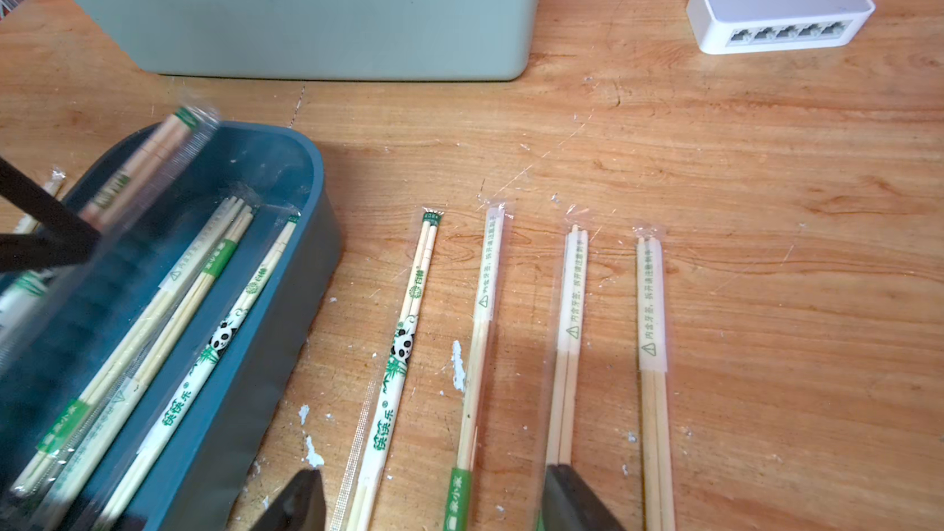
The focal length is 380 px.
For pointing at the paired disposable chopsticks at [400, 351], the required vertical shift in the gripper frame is down.
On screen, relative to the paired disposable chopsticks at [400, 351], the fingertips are lower.
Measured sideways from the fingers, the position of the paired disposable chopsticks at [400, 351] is 2.0 centimetres left.
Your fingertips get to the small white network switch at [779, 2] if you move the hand 26.0 centimetres right, 13.1 centimetres up and 28.0 centimetres forward.
